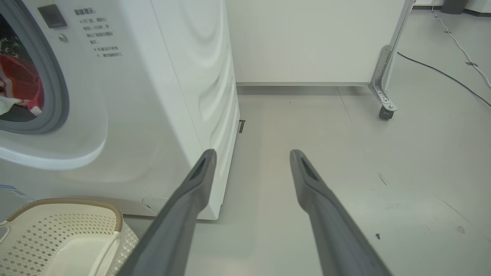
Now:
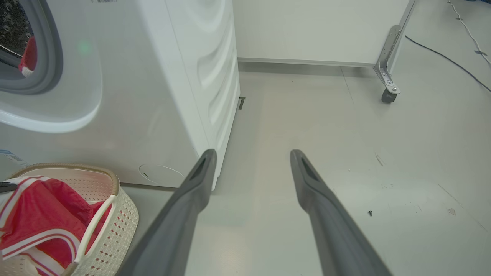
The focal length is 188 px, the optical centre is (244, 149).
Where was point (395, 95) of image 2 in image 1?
[392, 112]
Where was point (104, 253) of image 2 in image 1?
out of view
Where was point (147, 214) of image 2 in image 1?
hidden
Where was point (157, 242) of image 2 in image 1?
on the gripper
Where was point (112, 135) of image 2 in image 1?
[116, 171]
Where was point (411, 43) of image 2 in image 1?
[403, 58]
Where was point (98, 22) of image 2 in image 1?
[103, 73]
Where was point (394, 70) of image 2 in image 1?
[389, 87]
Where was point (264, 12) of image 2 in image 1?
[259, 41]
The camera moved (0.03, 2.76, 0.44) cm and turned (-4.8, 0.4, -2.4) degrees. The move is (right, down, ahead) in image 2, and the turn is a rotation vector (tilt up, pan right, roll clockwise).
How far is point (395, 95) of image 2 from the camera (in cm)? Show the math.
In image 1: (392, 112)
Lens distortion: small
Corrected for the turn = (392, 112) rotated by (4.8, -0.4, 2.4) degrees = (394, 102)
Shift in y = 102 - 95 = 7 px, too small to triangulate
Estimated depth ≈ 69.8 cm
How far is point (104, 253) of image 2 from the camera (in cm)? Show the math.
In image 1: out of view, so can't triangulate
Estimated depth ≈ 33.4 cm
